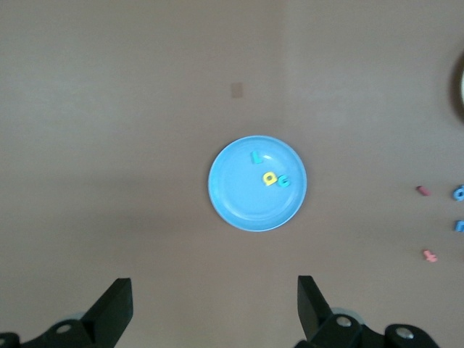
I'm about to grab the blue plate. How wide is it?
=> 198 millimetres.
